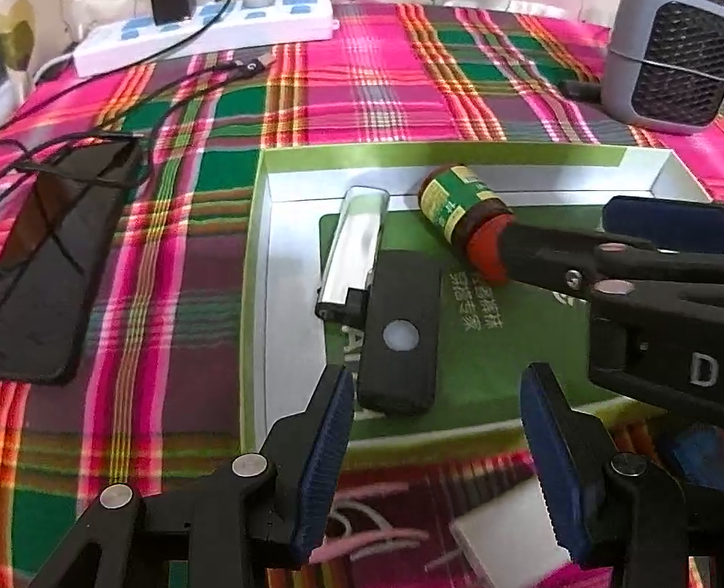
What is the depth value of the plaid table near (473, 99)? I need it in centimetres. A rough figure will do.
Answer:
around 31 centimetres
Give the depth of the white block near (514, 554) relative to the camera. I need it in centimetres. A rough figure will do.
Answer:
around 12 centimetres
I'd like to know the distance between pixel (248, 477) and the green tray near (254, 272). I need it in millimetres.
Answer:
around 112 millimetres
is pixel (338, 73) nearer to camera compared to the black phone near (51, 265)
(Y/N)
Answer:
N
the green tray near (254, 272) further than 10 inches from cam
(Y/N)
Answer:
N
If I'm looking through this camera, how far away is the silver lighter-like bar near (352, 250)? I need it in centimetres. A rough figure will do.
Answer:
around 21 centimetres
